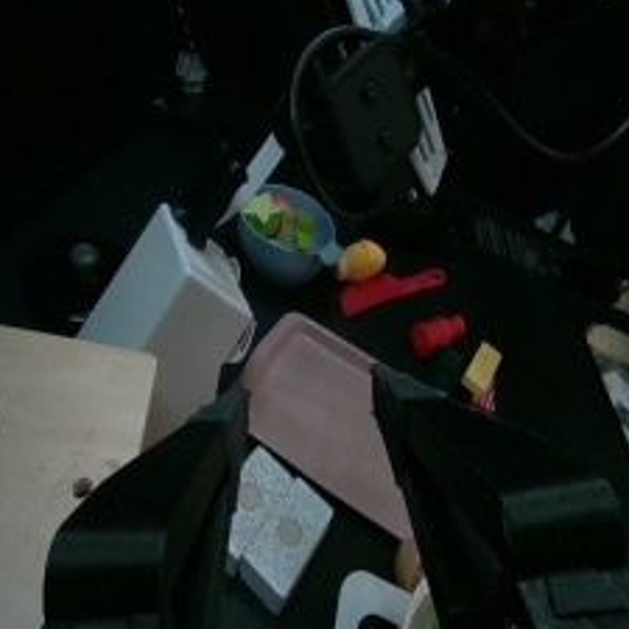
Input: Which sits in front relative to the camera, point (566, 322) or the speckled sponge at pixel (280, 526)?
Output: speckled sponge at pixel (280, 526)
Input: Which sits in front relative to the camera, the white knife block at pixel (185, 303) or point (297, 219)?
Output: white knife block at pixel (185, 303)
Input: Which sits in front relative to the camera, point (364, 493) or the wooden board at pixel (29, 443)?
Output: wooden board at pixel (29, 443)
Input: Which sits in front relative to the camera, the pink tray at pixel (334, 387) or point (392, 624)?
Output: point (392, 624)
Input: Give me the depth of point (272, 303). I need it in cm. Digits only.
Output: 51
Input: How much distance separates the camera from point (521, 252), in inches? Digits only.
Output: 30
